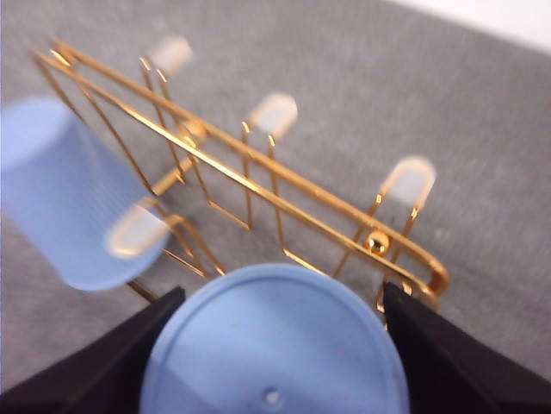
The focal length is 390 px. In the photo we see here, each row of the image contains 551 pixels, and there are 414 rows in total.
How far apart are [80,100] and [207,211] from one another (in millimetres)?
210

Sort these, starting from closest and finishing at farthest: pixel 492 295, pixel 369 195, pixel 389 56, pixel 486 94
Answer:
pixel 492 295 < pixel 369 195 < pixel 486 94 < pixel 389 56

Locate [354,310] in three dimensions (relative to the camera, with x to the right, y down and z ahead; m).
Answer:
(0.016, 0.023, 0.088)

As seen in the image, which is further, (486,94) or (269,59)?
(269,59)

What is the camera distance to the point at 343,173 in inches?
14.12

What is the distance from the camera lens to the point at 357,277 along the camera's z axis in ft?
1.009

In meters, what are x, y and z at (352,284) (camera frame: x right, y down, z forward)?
(0.054, 0.061, 0.305)

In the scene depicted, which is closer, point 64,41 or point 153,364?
point 153,364

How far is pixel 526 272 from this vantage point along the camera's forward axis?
0.305m

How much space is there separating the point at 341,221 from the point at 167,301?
0.784 ft

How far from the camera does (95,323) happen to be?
298 millimetres

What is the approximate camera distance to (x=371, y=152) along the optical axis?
36.9 cm

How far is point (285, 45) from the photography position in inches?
17.92

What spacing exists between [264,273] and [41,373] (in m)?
0.048

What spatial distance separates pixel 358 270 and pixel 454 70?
0.256m

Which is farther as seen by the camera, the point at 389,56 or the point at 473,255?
the point at 389,56

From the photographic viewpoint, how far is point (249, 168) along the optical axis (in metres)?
0.364

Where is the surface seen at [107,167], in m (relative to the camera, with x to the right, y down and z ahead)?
(-0.106, -0.023, 0.235)

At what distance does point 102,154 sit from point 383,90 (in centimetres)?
29.2

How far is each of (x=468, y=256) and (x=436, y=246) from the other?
0.026m

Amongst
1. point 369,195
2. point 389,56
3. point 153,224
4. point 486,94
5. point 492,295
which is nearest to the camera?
point 153,224

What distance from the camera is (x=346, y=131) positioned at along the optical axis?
0.384 m

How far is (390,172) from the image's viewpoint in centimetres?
35.7
